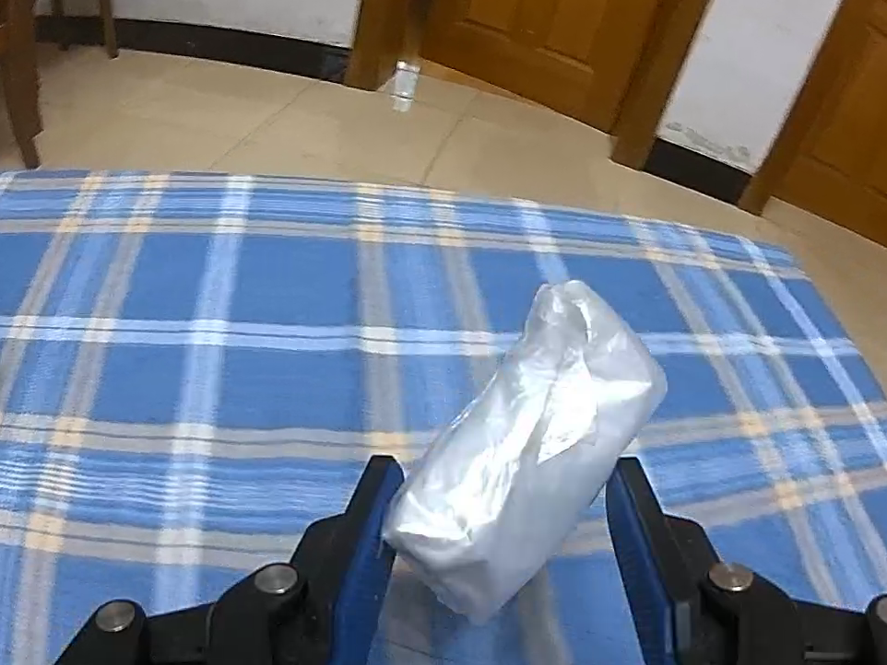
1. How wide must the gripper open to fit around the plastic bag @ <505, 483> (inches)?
For the plastic bag @ <505, 483>, the width is 1.1 in.
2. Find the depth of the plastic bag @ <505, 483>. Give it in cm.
The camera sees the plastic bag @ <505, 483> at a depth of 9.7 cm.
